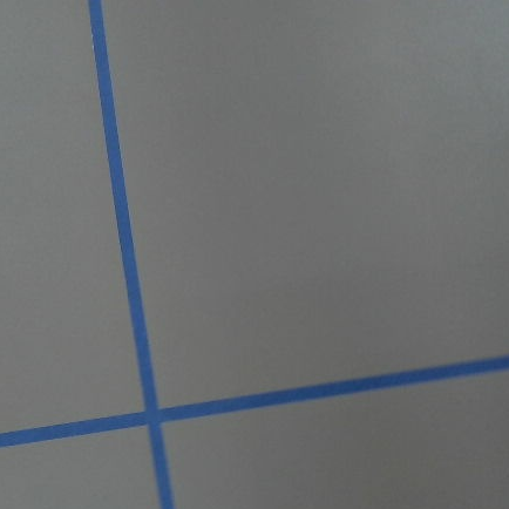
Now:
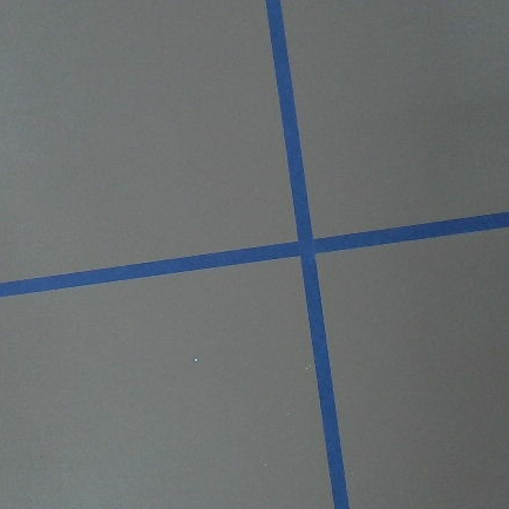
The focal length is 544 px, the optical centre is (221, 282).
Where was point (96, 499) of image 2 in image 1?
out of view
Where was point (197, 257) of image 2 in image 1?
[51, 427]
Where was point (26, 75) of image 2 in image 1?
out of view
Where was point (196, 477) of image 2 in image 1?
out of view
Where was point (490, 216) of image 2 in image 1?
[316, 386]
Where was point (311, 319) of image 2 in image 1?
[158, 485]
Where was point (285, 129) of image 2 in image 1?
[132, 307]
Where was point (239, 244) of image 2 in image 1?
[91, 415]
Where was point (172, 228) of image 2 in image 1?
[28, 400]
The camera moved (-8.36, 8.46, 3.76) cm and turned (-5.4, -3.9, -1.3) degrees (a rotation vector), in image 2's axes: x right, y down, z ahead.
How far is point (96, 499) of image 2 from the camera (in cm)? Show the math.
Same point in image 1: out of view, so can't triangulate
Estimated depth ≈ 39.9 cm
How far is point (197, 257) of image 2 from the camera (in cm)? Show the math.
Same point in image 1: (51, 427)
Lens distortion: small
Without the rotation = (51, 427) rotated by (5.4, 3.9, 1.3) degrees = (91, 368)
Shift in y = 368 - 257 = 111 px
Pixels from centre = 368 - 282 = 86 px
Depth = (focal length × move down - pixels from centre × move ahead) / shift = (544 × 8.46 - 86 × 3.76) / 111 = (4602.24 - 323.36) / 111 = 4278.88 / 111 = 38.5 cm
